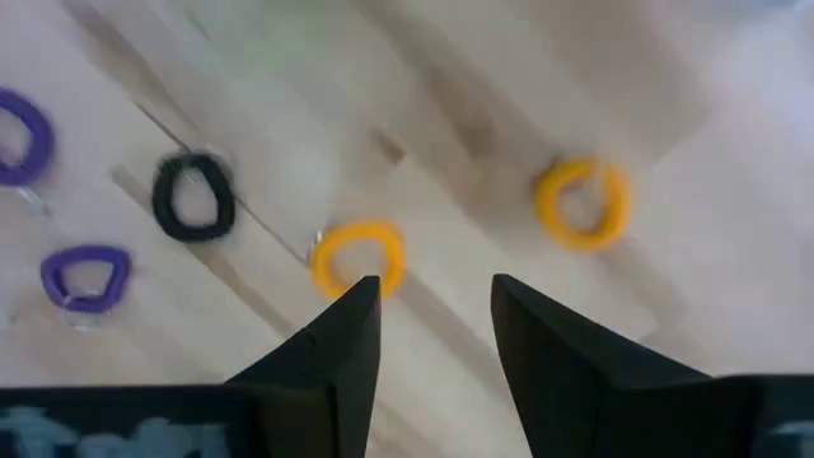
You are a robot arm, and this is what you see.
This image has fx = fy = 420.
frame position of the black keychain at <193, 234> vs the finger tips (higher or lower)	higher
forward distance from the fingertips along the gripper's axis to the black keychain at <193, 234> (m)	0.123
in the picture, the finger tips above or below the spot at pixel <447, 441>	above
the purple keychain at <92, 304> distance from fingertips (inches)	9.9
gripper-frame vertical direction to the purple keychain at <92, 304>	down
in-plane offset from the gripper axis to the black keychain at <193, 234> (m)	left by 0.131 / down by 0.031
